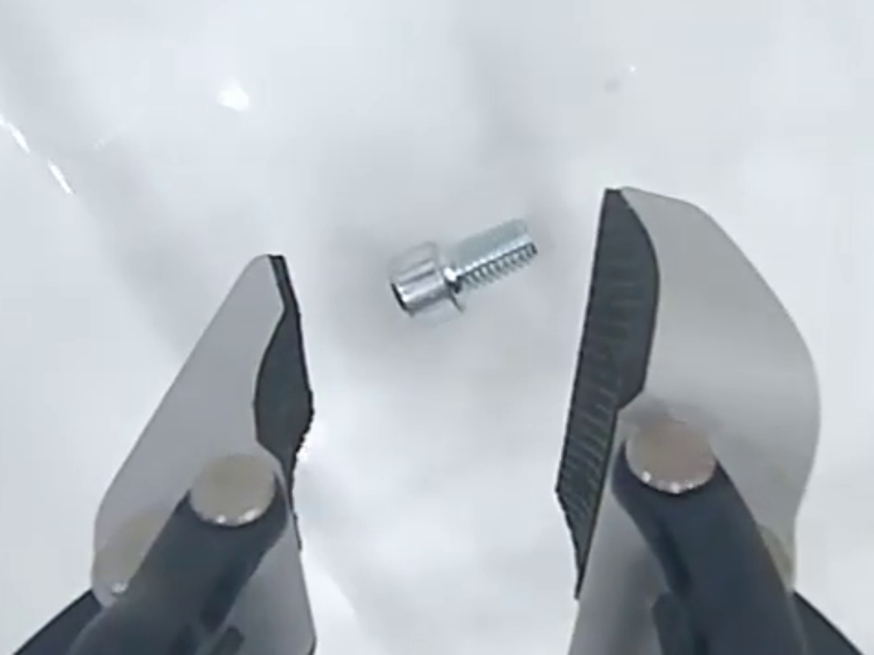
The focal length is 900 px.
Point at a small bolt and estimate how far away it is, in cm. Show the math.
Pixel: (466, 273)
Edges: (392, 294), (536, 248)
Apparent span = sqrt((536 - 392)^2 + (294 - 248)^2) = 151 px
Physical span ≈ 2.6 cm
Distance from the camera = focal length * physical span / apparent span = 900 * 2.6 / 151 = 15.5 cm
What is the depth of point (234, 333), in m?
0.110
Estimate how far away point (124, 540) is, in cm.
8.5
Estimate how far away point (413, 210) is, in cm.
15.0
